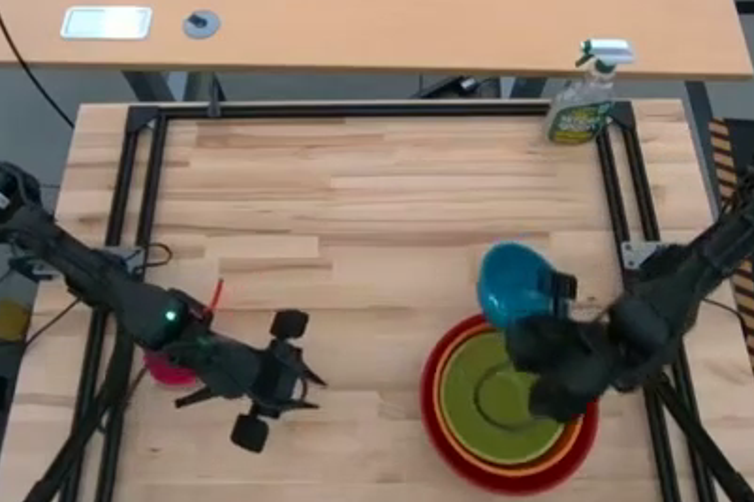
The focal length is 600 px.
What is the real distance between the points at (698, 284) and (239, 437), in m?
0.56
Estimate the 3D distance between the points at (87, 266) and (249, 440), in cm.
28.9
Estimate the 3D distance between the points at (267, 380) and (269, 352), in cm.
3.4
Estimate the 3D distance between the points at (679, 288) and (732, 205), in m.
0.20
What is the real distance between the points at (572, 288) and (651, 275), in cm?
21.4
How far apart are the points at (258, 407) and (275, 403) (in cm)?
2.4
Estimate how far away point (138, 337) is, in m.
0.69
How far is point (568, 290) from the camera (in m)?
0.78
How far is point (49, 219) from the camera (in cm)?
67.2
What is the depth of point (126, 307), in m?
0.69
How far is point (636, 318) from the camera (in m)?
0.61
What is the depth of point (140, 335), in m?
0.69
